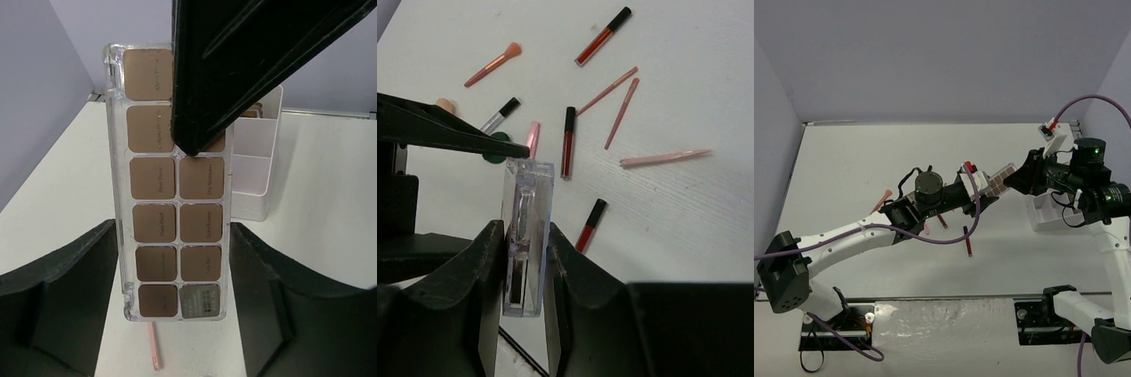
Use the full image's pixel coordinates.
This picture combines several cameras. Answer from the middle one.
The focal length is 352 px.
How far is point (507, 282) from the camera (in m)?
0.124
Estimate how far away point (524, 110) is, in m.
0.547
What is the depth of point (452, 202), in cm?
57.3
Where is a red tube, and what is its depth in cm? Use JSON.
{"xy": [603, 36], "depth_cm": 50.2}
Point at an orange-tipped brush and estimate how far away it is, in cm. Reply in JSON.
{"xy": [492, 64], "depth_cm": 58.8}
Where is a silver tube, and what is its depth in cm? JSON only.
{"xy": [499, 115], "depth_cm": 55.5}
